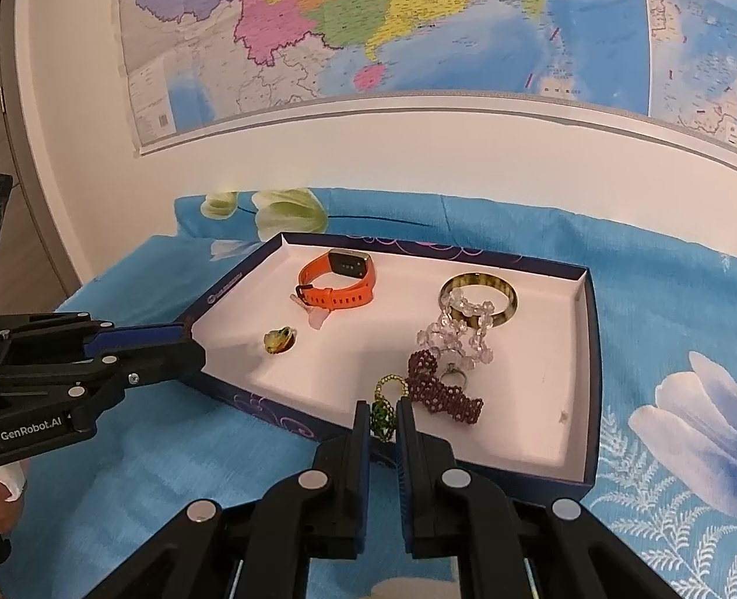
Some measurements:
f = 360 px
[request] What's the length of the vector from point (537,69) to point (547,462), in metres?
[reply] It's about 0.314 metres.
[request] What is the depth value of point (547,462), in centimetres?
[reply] The depth is 15.9 centimetres.
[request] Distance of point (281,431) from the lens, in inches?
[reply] About 7.9 inches from the camera.
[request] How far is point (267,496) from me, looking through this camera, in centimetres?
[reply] 7.0 centimetres or so.
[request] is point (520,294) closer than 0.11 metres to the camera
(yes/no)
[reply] No.
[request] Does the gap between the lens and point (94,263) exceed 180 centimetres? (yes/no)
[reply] No.
